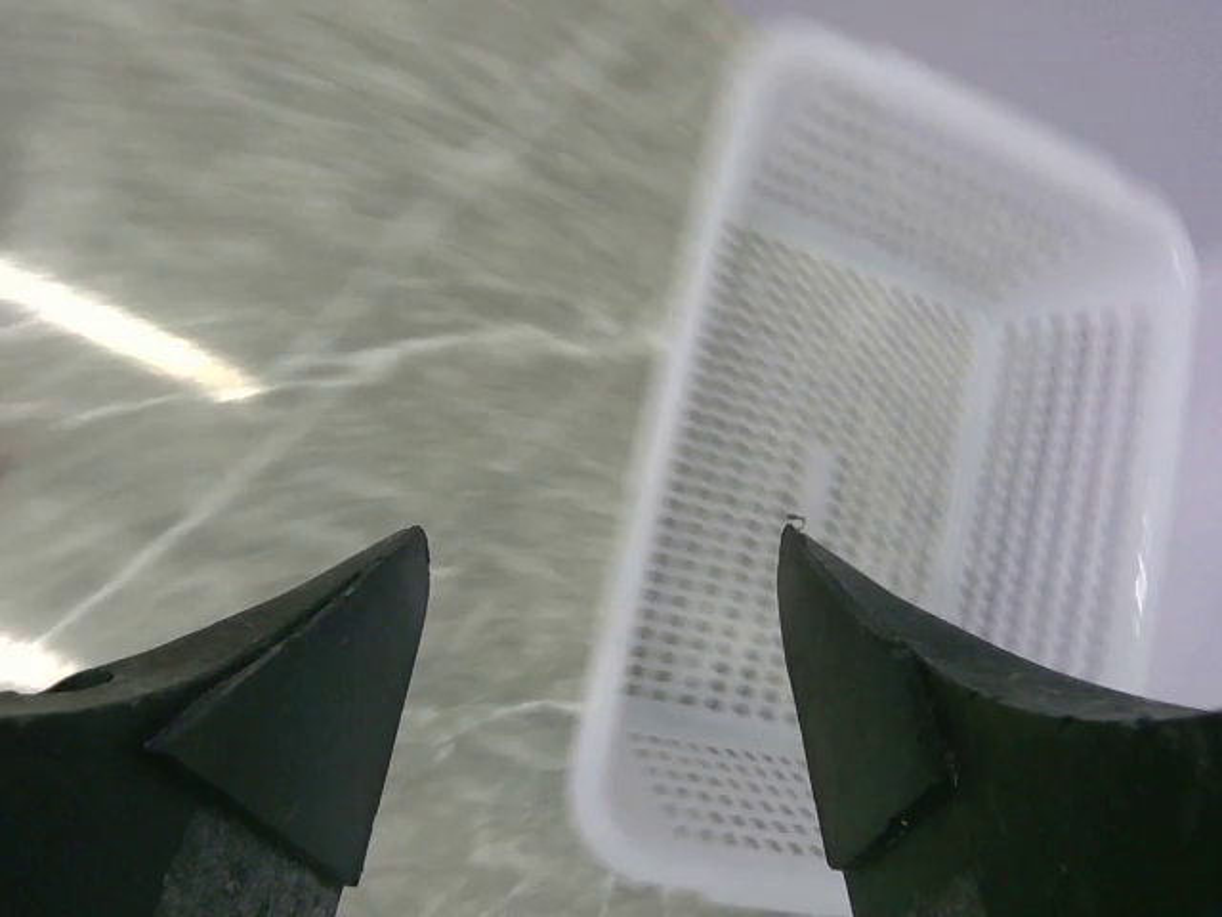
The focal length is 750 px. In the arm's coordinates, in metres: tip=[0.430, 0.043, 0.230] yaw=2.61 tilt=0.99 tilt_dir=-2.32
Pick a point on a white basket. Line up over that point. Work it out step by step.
White basket: at (930, 344)
Spot straight below the gripper: (477, 527)
Error right in the picture ≈ 0.263 m
Error up in the picture ≈ 0.106 m
Picture right, in the arm's axes = (cos(yaw), sin(yaw)) = (cos(2.61), sin(2.61)) = (-0.862, 0.507)
Picture up, in the arm's axes = (-sin(yaw), cos(yaw)) = (-0.507, -0.862)
Move = error right · picture right + error up · picture up = 0.263 · (-0.862, 0.507) + 0.106 · (-0.507, -0.862) = (-0.280, 0.042) m
Target = tip + move = (0.430, 0.043) + (-0.280, 0.042) = (0.150, 0.085) m
Length of the move = √((-0.280)² + 0.042²) = 0.283 m
Lined up already (within 0.02 m)? 0.283 ≥ 0.02, so no
